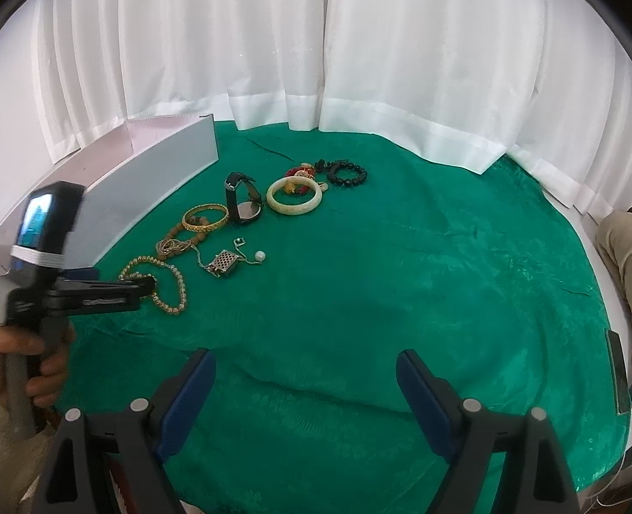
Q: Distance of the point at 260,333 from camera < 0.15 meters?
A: No
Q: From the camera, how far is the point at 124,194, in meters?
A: About 0.295 meters
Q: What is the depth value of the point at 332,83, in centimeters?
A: About 48.8 centimeters
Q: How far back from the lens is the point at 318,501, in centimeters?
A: About 12.3 centimeters
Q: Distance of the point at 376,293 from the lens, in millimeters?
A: About 259 millimeters
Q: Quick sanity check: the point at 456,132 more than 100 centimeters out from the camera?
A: No
